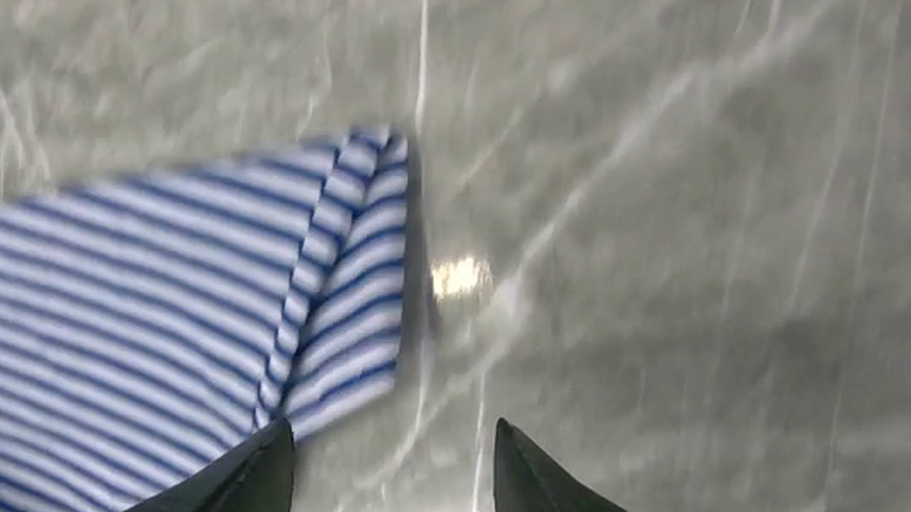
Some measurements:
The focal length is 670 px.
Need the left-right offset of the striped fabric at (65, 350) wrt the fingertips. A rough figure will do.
Left 13 centimetres
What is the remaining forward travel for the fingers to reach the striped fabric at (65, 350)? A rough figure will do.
9 centimetres
